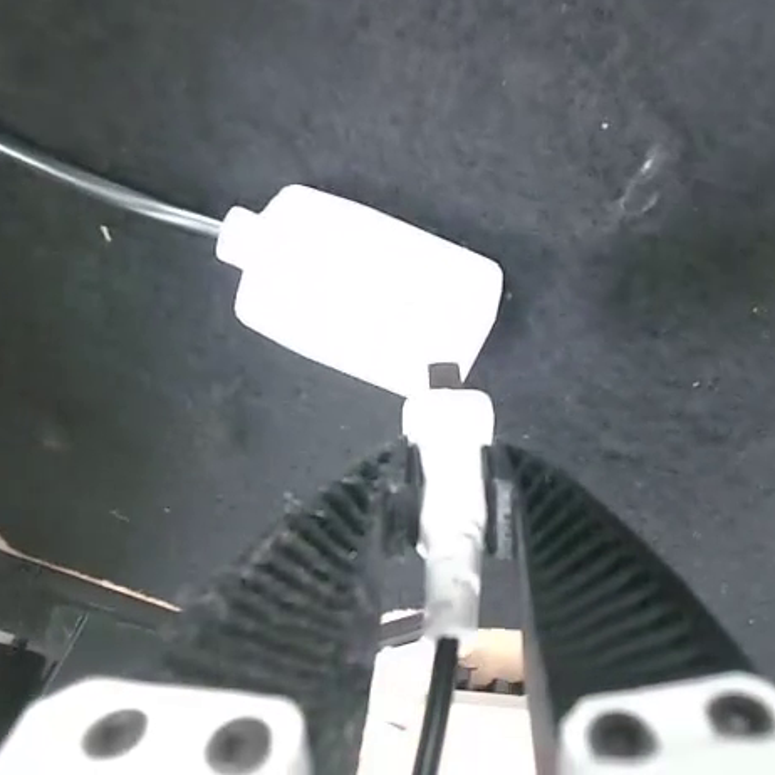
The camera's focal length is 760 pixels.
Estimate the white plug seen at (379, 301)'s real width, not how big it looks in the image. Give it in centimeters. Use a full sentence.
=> To fit around the white plug seen at (379, 301), the fingers should spread 3.2 cm.
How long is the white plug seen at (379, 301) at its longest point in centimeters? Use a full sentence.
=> Based on the photo, the length of the white plug seen at (379, 301) is estimated at 5.7 cm.
